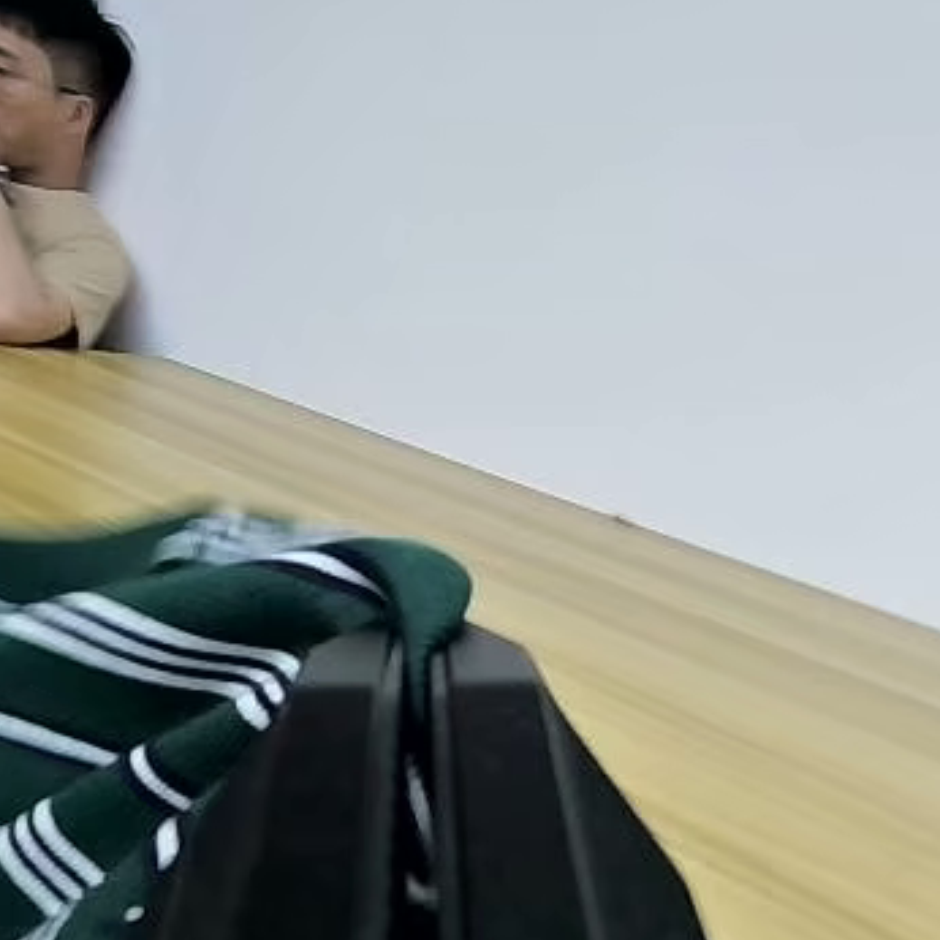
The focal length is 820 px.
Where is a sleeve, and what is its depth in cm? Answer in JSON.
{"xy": [88, 270], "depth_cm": 102.6}
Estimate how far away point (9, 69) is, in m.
1.021
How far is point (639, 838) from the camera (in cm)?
6.6
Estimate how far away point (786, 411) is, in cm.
69.9
